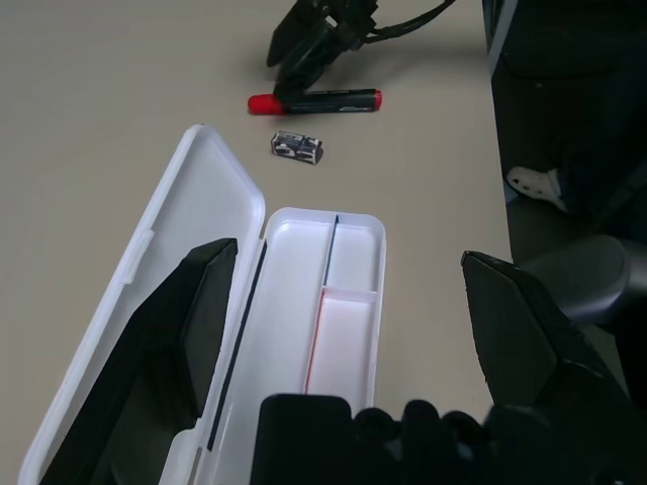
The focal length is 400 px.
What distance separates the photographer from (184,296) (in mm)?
88

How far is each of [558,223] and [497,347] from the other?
146.7 cm

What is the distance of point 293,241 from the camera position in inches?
11.36

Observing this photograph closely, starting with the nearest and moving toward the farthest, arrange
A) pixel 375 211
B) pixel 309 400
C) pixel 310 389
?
pixel 309 400 < pixel 310 389 < pixel 375 211

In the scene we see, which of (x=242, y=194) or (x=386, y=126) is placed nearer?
(x=242, y=194)

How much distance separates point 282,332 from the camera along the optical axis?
0.827ft

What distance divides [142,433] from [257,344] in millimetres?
180

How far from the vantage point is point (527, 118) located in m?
1.574

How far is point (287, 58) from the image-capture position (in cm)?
35.4

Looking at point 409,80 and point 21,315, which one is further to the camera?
point 409,80

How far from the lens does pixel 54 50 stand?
0.483 meters

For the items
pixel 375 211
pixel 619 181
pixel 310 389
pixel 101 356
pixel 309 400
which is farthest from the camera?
pixel 619 181

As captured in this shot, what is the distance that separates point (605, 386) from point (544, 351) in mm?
11

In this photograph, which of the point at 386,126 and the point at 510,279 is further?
the point at 386,126

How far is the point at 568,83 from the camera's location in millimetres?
1657

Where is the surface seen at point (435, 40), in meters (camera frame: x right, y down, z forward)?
(0.124, -0.225, 0.437)

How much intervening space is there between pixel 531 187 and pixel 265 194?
129.5 centimetres

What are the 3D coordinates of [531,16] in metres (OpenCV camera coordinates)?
(1.012, -1.108, 1.921)

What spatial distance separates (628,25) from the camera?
1804mm

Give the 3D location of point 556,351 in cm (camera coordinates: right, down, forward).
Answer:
(4.4, 2.0, 7.5)

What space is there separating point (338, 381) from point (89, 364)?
0.436 feet

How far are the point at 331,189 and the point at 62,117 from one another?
29.7 cm

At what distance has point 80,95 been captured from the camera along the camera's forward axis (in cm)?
42.5
